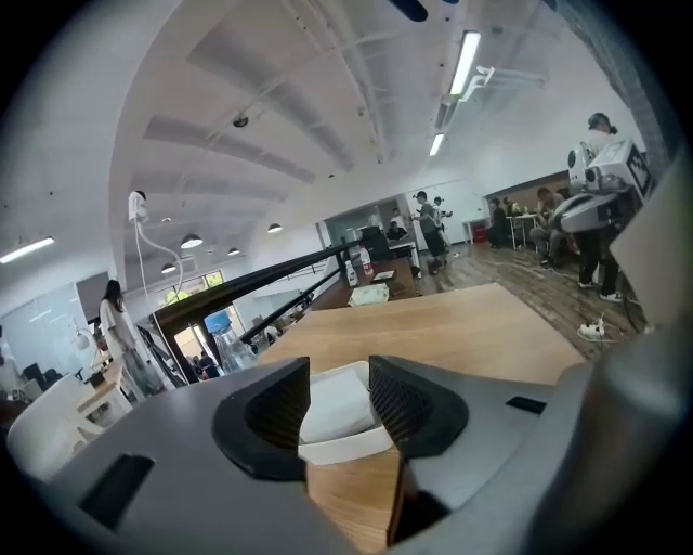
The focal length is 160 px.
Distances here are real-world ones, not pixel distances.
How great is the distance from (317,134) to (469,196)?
449.9cm

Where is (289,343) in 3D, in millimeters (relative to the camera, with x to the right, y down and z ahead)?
(-186, 227, 524)

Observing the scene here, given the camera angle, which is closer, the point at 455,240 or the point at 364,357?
the point at 364,357

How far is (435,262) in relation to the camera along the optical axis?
3.127 metres

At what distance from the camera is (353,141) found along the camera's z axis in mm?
3481

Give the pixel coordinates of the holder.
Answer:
(349, 446)

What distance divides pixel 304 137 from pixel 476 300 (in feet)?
14.193

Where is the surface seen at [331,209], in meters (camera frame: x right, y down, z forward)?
(-0.422, -2.383, 5.501)

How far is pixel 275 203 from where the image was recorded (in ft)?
19.410

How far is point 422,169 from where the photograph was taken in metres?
4.128

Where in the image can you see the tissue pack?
(337, 403)

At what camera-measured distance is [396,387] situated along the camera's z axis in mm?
69

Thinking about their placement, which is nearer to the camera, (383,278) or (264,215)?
(383,278)

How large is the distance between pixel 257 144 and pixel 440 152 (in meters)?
4.926

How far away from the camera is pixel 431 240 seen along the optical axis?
10.468 feet

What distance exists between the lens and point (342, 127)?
9.373 ft

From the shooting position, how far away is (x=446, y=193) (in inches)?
161.92

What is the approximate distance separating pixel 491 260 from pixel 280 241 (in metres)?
6.773

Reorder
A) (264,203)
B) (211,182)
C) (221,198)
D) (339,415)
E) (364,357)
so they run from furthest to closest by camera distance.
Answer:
(264,203) > (221,198) > (211,182) > (364,357) > (339,415)
